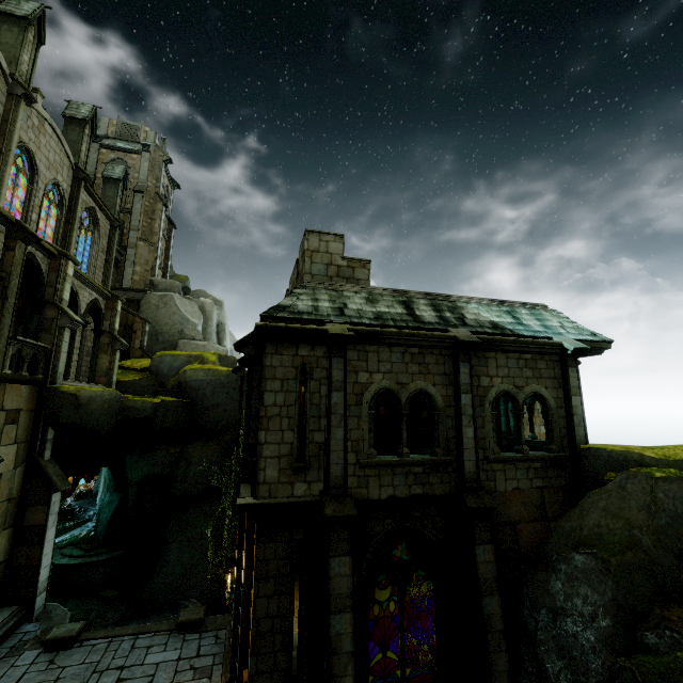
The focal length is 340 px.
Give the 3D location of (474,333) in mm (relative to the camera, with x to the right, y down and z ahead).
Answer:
(4070, -245, 10461)

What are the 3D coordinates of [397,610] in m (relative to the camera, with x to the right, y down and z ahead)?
(2.12, 10.18, 12.90)

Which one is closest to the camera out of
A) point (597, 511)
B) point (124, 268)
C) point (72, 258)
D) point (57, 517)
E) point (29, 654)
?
point (597, 511)

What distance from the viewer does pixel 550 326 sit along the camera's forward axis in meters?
11.8

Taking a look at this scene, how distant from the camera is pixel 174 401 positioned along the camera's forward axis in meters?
19.6

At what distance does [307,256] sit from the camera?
11.0 m

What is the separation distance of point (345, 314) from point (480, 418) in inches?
194

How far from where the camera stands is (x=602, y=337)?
11.8 meters

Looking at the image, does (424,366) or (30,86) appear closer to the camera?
(424,366)

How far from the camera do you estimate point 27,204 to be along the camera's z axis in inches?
687

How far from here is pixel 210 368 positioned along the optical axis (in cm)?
2114

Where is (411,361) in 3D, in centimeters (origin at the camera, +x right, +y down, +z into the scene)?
(196, 55, 959)

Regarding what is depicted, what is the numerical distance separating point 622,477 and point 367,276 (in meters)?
8.48

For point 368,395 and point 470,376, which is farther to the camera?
point 470,376

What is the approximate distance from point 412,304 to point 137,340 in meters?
23.2

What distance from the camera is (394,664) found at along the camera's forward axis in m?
10.2

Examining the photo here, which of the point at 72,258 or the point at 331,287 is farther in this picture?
the point at 72,258

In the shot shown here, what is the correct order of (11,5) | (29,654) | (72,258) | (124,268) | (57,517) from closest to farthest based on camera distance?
1. (29,654)
2. (57,517)
3. (72,258)
4. (11,5)
5. (124,268)

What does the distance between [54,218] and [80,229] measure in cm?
332

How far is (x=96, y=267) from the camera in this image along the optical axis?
2506cm

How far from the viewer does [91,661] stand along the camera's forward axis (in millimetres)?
10547

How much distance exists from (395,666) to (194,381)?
54.4ft

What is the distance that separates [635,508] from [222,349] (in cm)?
2789
